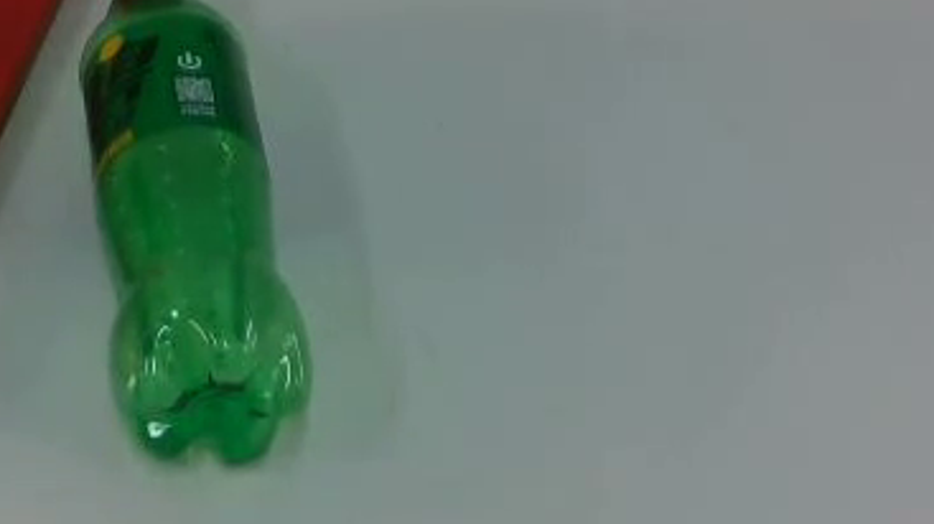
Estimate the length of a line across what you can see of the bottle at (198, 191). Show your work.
Actual size ≈ 5.7 cm
Edge pixels: (97, 202), (269, 185)
Size in pixels = sqrt((269 - 97)^2 + (202 - 185)^2) = 173 px
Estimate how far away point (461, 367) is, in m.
0.51
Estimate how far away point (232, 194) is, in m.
0.49
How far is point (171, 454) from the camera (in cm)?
48.1
